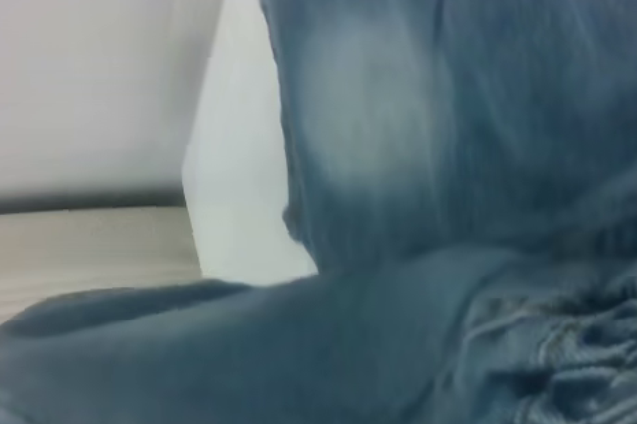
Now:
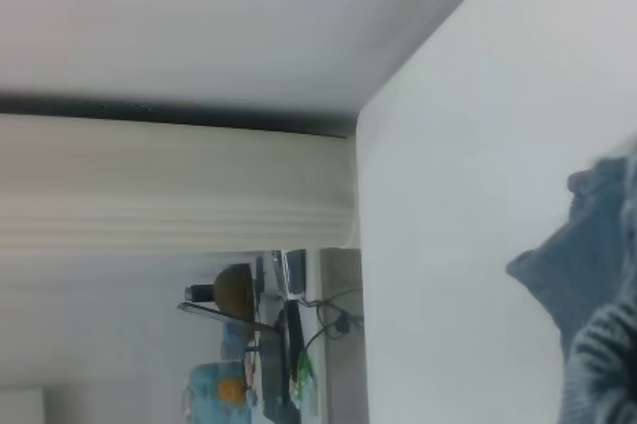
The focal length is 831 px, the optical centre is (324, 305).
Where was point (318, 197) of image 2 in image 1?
[160, 258]
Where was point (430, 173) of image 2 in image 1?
[227, 187]
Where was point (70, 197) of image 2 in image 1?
out of view
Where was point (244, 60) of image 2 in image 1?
[60, 137]
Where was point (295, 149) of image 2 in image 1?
[131, 220]
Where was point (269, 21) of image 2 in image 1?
[67, 90]
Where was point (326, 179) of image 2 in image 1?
[165, 242]
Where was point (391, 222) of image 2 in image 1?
[214, 250]
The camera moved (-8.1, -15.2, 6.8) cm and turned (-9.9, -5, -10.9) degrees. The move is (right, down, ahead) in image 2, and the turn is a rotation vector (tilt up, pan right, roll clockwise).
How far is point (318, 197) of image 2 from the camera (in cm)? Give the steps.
Same point in image 1: (160, 258)
Lens distortion: small
With the camera's turn undone = (160, 258) rotated by (9.9, 5, 10.9) degrees = (256, 89)
Disparity in y = 89 - 197 = -108 px
Pixels from centre = 89 - 305 = -216 px
Depth = (focal length · move down - pixels from centre · move ahead) / disparity = (831 · (-15.2) - (-216) · 6.8) / (-108) = (-12631.2 - (-1468.8)) / (-108) = -11162.4 / (-108) = 103.4 cm
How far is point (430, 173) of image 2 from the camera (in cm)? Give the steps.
Same point in image 1: (227, 187)
Lens distortion: small
With the camera's turn undone = (227, 187) rotated by (9.9, 5, 10.9) degrees = (336, 27)
Disparity in y = 27 - 173 = -146 px
Pixels from centre = 27 - 305 = -278 px
Depth = (focal length · move down - pixels from centre · move ahead) / disparity = (831 · (-15.2) - (-278) · 6.8) / (-146) = (-12631.2 - (-1890.4)) / (-146) = -10740.8 / (-146) = 73.6 cm
